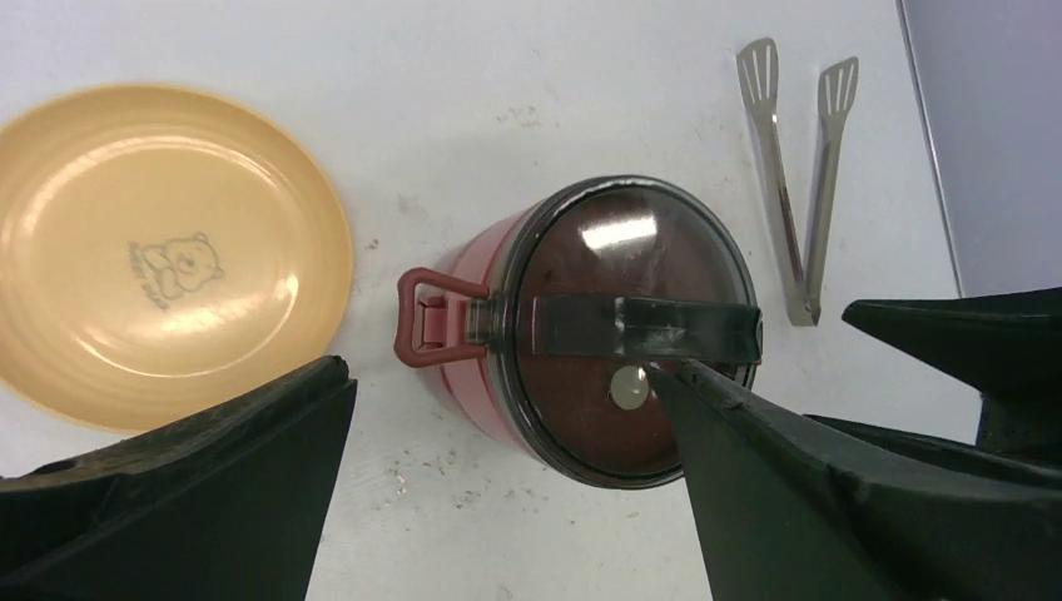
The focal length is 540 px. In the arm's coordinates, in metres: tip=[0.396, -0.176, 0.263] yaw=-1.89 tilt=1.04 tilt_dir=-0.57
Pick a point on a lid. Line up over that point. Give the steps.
Lid: pixel (673, 272)
Where the gripper would land: (446, 366)
Error right in the image ~ 0.105 m
Error up in the image ~ 0.044 m
Image right, in the arm's axes = (cos(yaw), sin(yaw)) = (cos(-1.89), sin(-1.89)) = (-0.314, -0.949)
Image up, in the arm's axes = (-sin(yaw), cos(yaw)) = (0.949, -0.314)
Move = error right * image right + error up * image up = 0.105 * (-0.314, -0.949) + 0.044 * (0.949, -0.314) = (0.009, -0.113) m
Goal = tip + move = (0.396, -0.176) + (0.009, -0.113) = (0.405, -0.289) m
Distance to move = sqrt(0.009**2 + (-0.113)**2) = 0.113 m
Already lined up (within 0.02 m)? 0.113 >= 0.02, so no
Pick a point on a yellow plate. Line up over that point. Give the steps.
Yellow plate: pixel (178, 257)
Where the gripper would land: (446, 366)
Error right in the image ~ -0.125 m
Error up in the image ~ 0.063 m
Image right, in the arm's axes = (cos(yaw), sin(yaw)) = (cos(-1.89), sin(-1.89)) = (-0.314, -0.949)
Image up, in the arm's axes = (-sin(yaw), cos(yaw)) = (0.949, -0.314)
Move = error right * image right + error up * image up = -0.125 * (-0.314, -0.949) + 0.063 * (0.949, -0.314) = (0.099, 0.099) m
Goal = tip + move = (0.396, -0.176) + (0.099, 0.099) = (0.495, -0.077) m
Distance to move = sqrt(0.099**2 + 0.099**2) = 0.140 m
Already lined up (within 0.02 m)? 0.140 >= 0.02, so no
